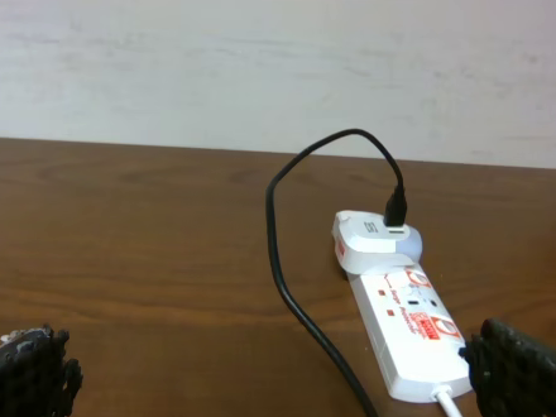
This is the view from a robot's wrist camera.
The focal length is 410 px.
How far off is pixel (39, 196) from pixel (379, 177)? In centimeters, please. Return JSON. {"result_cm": 43.4}
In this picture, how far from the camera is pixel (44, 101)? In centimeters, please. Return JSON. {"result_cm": 55.8}
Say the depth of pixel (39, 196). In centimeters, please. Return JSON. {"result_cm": 45.7}
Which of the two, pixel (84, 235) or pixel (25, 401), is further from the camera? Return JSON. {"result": "pixel (84, 235)"}
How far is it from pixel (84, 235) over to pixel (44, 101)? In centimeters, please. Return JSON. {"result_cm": 27.2}
